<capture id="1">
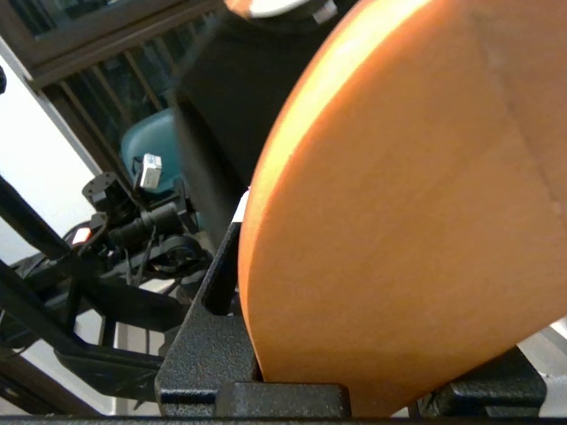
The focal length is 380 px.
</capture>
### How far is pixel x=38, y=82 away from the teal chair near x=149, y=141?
0.388 m

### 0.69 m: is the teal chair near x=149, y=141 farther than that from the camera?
Yep

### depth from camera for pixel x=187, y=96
0.443 m

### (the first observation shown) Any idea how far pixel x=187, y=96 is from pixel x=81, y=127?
1.125 m

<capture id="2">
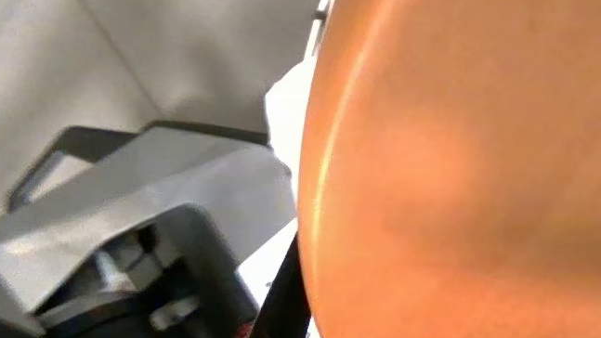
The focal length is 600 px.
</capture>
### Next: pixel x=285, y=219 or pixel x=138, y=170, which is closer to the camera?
Pixel x=285, y=219

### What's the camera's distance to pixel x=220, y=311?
0.544 m

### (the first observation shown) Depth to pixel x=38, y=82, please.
1.264 m

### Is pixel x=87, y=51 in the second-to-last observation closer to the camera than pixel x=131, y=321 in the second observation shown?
Nope

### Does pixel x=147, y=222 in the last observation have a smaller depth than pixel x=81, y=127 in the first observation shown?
Yep

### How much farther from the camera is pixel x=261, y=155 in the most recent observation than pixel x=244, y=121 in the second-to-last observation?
0.071 m

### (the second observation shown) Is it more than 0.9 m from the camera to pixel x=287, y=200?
Nope

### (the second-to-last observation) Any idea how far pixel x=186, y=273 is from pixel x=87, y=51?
1.065 m

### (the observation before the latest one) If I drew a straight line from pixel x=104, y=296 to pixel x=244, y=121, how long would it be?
0.243 m

